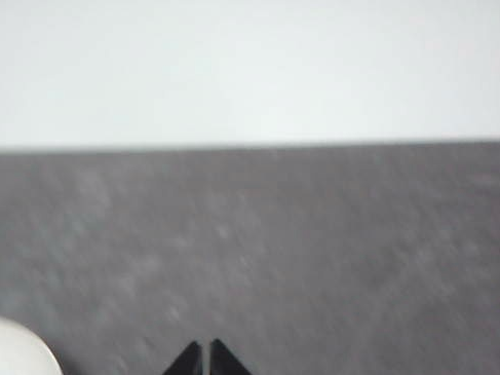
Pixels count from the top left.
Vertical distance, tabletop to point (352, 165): 0.0 cm
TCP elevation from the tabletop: 14.0 cm
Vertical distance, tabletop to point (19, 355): 1.6 cm
